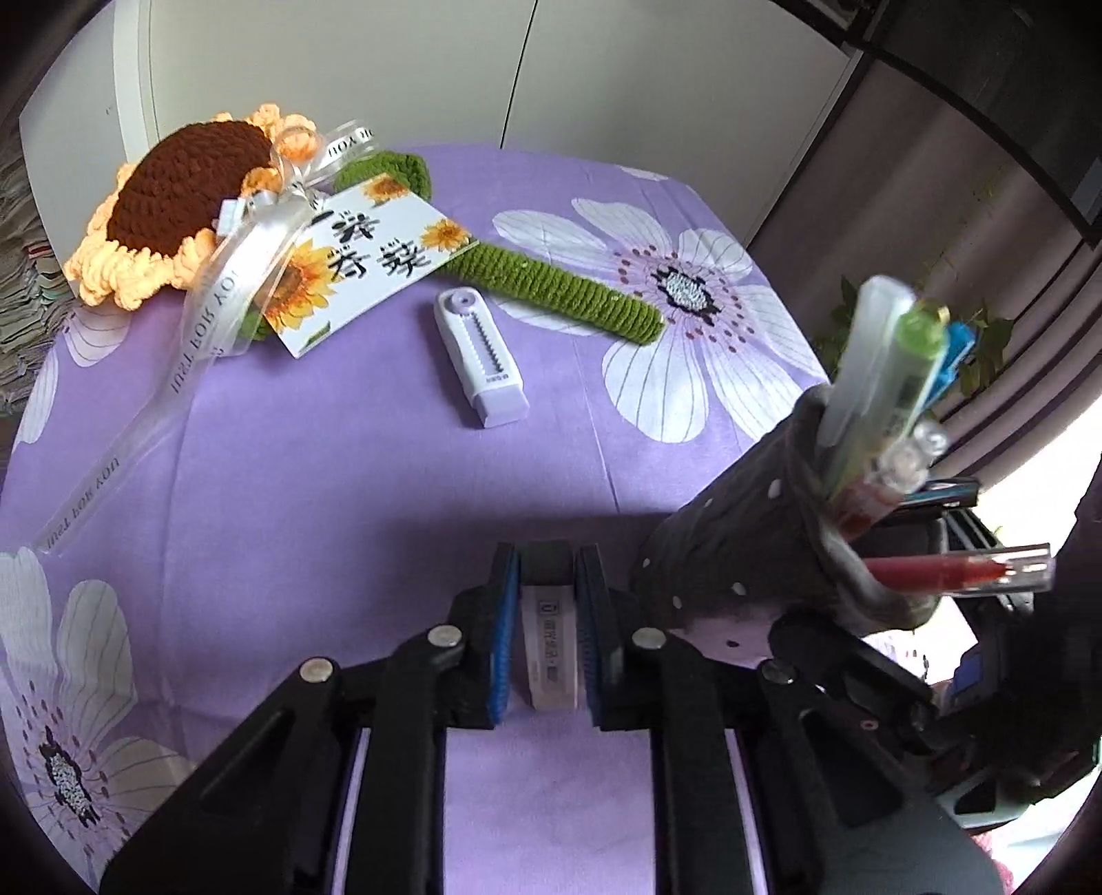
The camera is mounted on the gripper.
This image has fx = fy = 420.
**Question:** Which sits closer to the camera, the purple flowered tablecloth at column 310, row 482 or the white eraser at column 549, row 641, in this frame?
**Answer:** the white eraser

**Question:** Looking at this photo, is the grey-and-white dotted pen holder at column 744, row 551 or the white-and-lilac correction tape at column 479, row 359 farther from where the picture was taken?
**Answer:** the white-and-lilac correction tape

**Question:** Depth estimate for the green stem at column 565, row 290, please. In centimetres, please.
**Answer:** 20.8 cm

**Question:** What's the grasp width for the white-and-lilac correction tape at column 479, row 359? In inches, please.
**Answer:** 1.0 in

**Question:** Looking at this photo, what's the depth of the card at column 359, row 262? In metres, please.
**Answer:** 0.175 m

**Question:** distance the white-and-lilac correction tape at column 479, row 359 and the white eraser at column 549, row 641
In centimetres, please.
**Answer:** 12.0 cm

